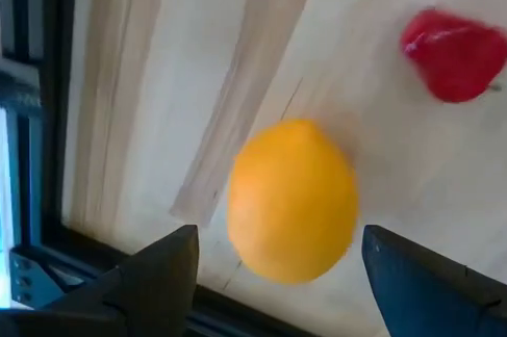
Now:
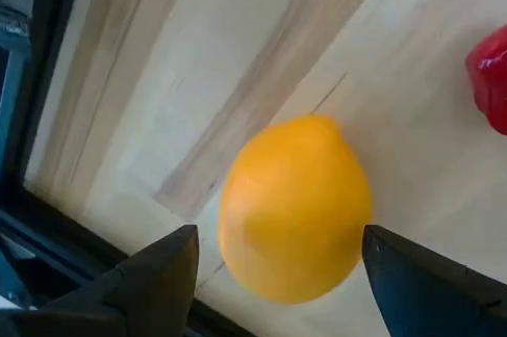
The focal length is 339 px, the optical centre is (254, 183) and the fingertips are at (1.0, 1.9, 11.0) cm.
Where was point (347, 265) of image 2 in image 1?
[342, 241]
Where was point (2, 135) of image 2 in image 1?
[37, 184]
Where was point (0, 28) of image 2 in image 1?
[18, 101]
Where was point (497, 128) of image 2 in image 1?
[440, 98]
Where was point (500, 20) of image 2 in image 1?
[416, 10]
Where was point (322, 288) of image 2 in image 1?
[324, 265]
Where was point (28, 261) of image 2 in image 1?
[77, 286]
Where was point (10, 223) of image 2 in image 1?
[56, 256]
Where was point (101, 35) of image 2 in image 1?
[97, 90]
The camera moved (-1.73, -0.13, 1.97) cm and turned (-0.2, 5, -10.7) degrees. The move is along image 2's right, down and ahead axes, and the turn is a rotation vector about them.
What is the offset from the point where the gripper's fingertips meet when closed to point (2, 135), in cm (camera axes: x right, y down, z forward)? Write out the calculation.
Same point in image 1: (37, 184)
Lens distortion: small
With the camera's turn undone = (37, 184) rotated by (0.2, -5, 10.7) degrees = (-3, 137)
Disparity in x = -3 - 2 = -5 px, too small to triangulate
Depth by eye: about 15.1 cm
Right of the camera: about -11.4 cm
Down from the camera: about -2.2 cm
Offset = (right, down, depth) - fingertips = (-11.4, -2.2, 15.1) - (1.0, 1.9, 11.0) = (-12.4, -4.1, 4.1) cm
Between the fingers? no
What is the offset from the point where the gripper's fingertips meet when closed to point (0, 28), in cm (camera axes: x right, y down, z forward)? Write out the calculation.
Same point in image 1: (18, 101)
Lens distortion: small, but the point shifts too little to triangulate reliably
Depth by eye: about 11.6 cm
Right of the camera = (x - centre x) * depth / focal length = (0 - 254) * 11.6 / 339 = -8.7 cm
Down from the camera = (y - centre y) * depth / focal length = (28 - 183) * 11.6 / 339 = -5.3 cm
Offset = (right, down, depth) - fingertips = (-8.7, -5.3, 11.6) - (1.0, 1.9, 11.0) = (-9.7, -7.2, 0.6) cm
Between the fingers? no
